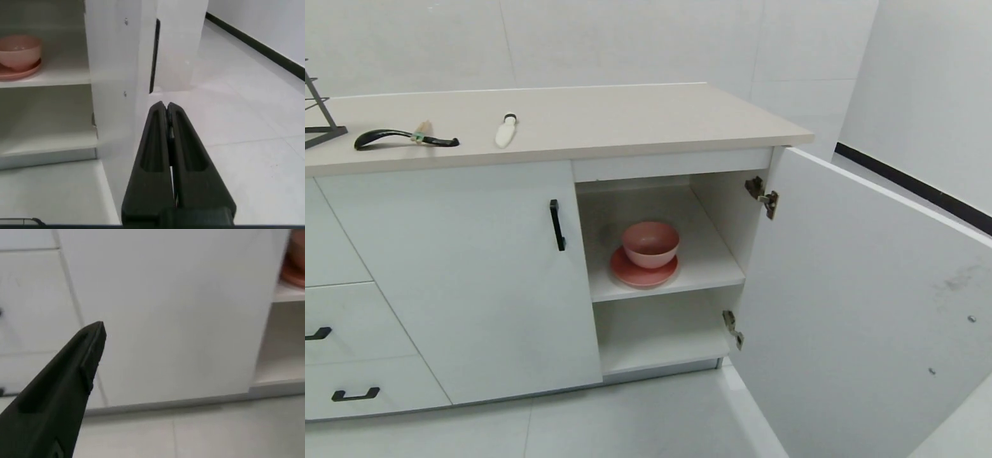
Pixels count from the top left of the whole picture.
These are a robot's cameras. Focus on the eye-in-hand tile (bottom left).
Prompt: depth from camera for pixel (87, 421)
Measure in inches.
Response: 32.8 inches.

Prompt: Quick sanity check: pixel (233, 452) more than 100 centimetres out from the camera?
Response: No.

